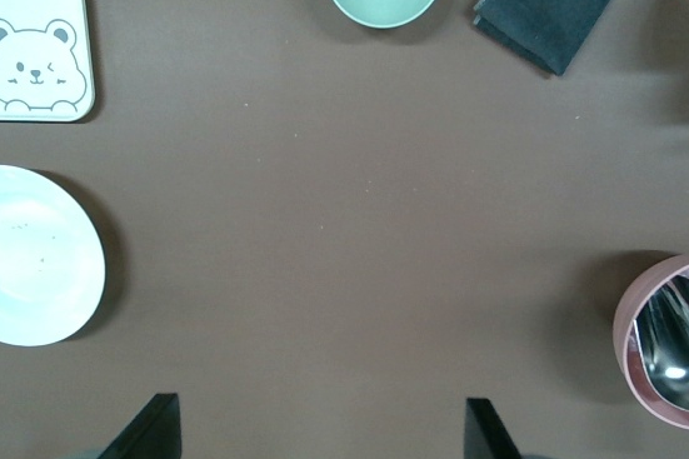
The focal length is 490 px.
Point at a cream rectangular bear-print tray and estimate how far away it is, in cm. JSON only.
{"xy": [23, 55], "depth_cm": 54.7}
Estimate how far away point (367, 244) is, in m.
0.581
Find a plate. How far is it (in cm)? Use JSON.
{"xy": [28, 248], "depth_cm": 59.7}
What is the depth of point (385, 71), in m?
0.535
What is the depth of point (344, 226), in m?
0.577
